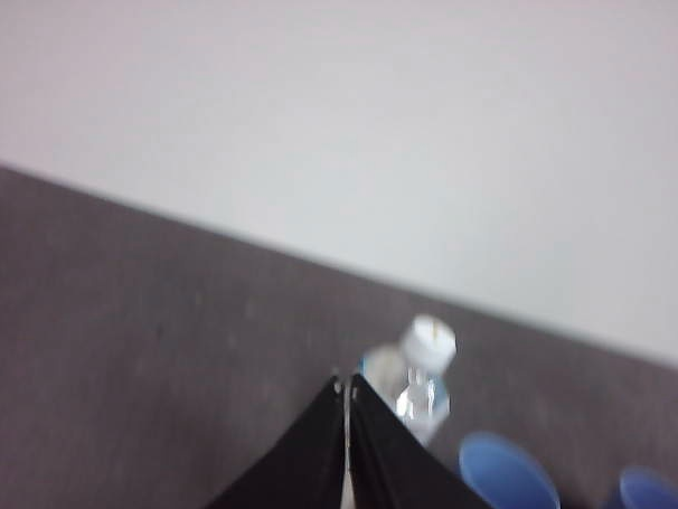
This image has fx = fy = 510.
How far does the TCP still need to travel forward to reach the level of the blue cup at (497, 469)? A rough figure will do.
In the gripper's forward direction, the gap from the tips to the blue cup at (497, 469) measures 23 cm.
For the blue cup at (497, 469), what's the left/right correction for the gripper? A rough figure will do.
To be in line with the blue cup at (497, 469), the fingertips should slide 12 cm right.
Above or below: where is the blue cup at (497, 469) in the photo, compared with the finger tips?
In the photo, the blue cup at (497, 469) is below the finger tips.
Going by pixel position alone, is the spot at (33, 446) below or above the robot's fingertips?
The spot at (33, 446) appears below the robot's fingertips in the photo.
